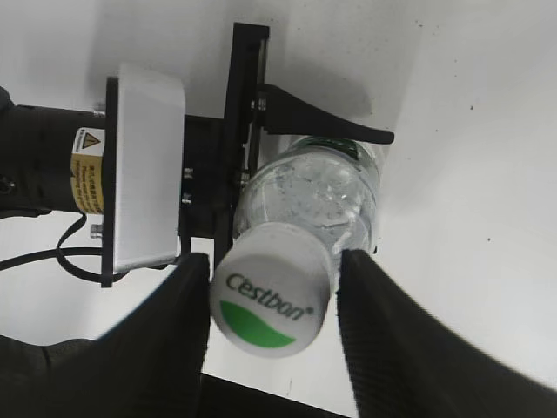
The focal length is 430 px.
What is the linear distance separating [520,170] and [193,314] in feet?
0.742

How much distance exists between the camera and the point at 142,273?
33.6 centimetres

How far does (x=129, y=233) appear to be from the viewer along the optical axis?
14.8cm

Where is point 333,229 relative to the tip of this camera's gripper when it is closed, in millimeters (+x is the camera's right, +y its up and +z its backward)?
(19, 13, -23)

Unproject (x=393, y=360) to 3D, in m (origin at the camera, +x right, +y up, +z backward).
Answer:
(0.019, -0.028, -0.072)

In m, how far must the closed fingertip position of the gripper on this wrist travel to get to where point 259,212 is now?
0.039

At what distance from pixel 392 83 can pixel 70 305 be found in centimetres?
31.0

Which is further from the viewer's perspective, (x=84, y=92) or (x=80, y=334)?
(x=80, y=334)

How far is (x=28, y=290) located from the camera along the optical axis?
0.370 metres

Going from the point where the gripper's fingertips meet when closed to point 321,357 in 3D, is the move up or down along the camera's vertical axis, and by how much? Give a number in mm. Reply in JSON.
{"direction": "down", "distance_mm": 97}

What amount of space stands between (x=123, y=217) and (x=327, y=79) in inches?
6.39

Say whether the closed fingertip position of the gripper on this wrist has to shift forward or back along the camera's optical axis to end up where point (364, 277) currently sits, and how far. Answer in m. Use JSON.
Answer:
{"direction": "back", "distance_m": 0.022}

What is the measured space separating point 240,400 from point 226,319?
27.8 centimetres

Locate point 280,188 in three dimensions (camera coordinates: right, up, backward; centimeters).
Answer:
(0.0, 0.2, -15.6)

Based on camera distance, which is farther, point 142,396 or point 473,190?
point 473,190

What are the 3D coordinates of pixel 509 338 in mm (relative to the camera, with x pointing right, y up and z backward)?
(150, -95, -283)

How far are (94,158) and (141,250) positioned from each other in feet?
0.266

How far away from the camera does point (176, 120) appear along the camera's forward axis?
0.145 metres

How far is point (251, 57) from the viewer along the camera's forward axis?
21.9 centimetres

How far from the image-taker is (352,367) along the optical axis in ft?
0.348

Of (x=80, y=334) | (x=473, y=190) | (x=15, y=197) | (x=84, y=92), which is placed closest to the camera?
(x=15, y=197)

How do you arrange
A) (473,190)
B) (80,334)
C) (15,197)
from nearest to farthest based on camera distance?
(15,197)
(473,190)
(80,334)

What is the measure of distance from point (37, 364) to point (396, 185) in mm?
354

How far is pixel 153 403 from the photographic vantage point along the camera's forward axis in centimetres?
6.8

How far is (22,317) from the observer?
380 millimetres

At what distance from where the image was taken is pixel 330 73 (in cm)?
26.1
